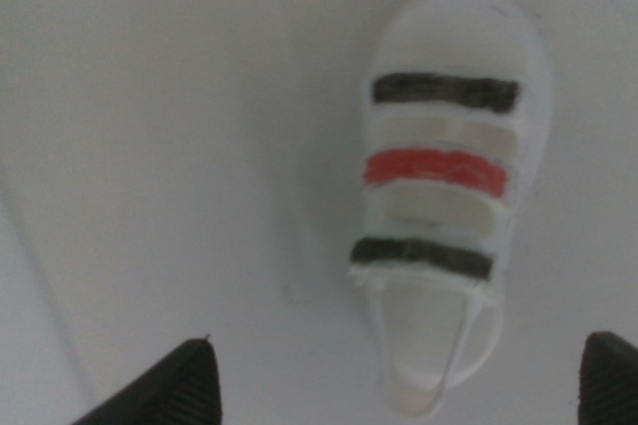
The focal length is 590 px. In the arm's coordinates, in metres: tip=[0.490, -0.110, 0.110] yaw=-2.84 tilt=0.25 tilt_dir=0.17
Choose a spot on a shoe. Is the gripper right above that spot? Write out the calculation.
Shoe: at (438, 196)
Spot straight below the gripper: (434, 295)
Offset right in the picture: about 0.001 m
Offset up in the picture: about 0.026 m
Picture right, in the arm's axes = (cos(yaw), sin(yaw)) = (cos(-2.84), sin(-2.84)) = (-0.955, -0.297)
Picture up, in the arm's axes = (-sin(yaw), cos(yaw)) = (0.297, -0.955)
Move = offset right * picture right + offset up * picture up = 0.001 * (-0.955, -0.297) + 0.026 * (0.297, -0.955) = (0.007, -0.025) m
Target = tip + move = (0.490, -0.110) + (0.007, -0.025) = (0.497, -0.135) m
Distance to move = sqrt(0.007^2 + (-0.025)^2) = 0.026 m
Lined up (within 0.02 m)? 0.026 >= 0.02, so no
